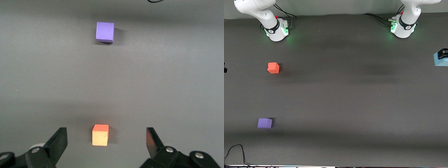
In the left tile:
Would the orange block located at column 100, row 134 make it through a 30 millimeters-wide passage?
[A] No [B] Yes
A
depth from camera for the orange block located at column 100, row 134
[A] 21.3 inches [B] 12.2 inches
A
